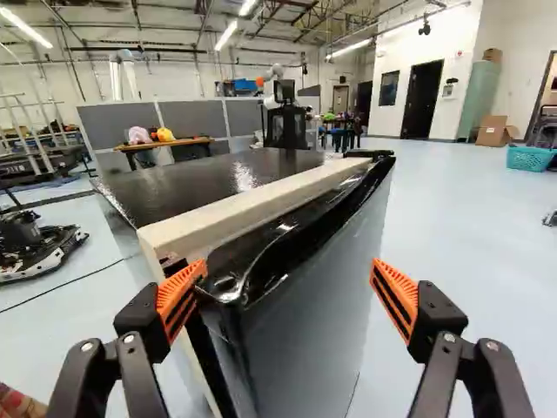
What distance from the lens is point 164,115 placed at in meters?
2.568

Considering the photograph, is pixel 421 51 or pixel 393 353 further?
pixel 421 51

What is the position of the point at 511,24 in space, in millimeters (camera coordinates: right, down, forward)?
(4785, -4084, 4106)

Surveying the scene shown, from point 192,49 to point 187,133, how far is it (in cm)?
482.0

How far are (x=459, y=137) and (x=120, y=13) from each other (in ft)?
28.471

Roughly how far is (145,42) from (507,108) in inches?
346.10

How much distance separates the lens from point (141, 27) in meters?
4.876

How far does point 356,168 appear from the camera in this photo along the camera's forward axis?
38.4 cm

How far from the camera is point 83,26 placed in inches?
168.08

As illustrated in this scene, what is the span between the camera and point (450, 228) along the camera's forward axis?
1.703 metres

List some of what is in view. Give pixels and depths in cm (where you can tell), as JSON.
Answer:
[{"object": "cardboard box", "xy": [495, 132], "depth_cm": 446.6}, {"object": "teal basket", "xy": [530, 158]}, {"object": "pale strip", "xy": [253, 205], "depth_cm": 22.7}]

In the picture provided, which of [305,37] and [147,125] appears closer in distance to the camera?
[147,125]

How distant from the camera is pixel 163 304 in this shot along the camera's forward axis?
0.122 meters

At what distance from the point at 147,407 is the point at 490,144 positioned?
6674 millimetres

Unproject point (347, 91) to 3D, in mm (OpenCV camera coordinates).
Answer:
(2170, -4458, 7441)

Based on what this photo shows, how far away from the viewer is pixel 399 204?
86.07 inches

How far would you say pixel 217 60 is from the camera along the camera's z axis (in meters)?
6.153

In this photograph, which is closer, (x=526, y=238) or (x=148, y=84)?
(x=526, y=238)
